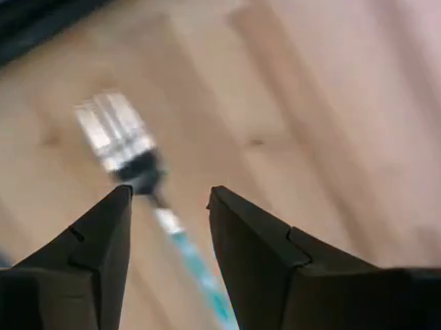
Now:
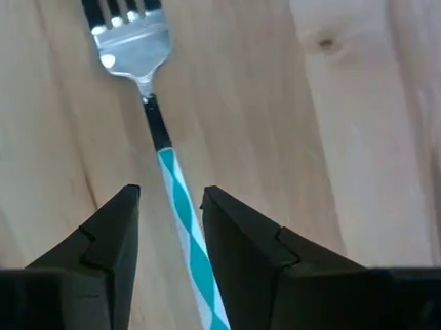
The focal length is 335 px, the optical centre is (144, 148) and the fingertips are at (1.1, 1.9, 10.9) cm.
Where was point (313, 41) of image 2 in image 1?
[246, 142]
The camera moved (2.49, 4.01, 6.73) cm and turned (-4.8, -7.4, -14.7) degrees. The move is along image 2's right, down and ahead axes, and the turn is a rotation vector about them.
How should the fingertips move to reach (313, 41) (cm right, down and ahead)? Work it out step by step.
Match in image 1: (246, 142)
Lens distortion: small
Corrected for the turn = (246, 142) rotated by (4.8, 7.4, 14.7) degrees = (297, 146)
Shift in y = 146 − 41 = 105 px
Pixels from centre = 146 − 148 = -2 px
Depth = (focal length × move down − pixels from centre × move ahead) ÷ shift = (335 × 4.01 − (-2) × 6.73) ÷ 105 = (1343.35 − (-13.46)) ÷ 105 = 1356.81 ÷ 105 = 12.9 cm
Right of the camera = (x − centre x) × depth ÷ focal length = (313 − 144) × 12.9 ÷ 335 = 6.5 cm
Down from the camera = (y − centre y) × depth ÷ focal length = (41 − 148) × 12.9 ÷ 335 = -4.1 cm
Offset = (right, down, depth) − fingertips = (6.5, -4.1, 12.9) − (1.1, 1.9, 10.9) = (5.4, -6.0, 2.0) cm
If I closed now, would that point be between the fingertips? no
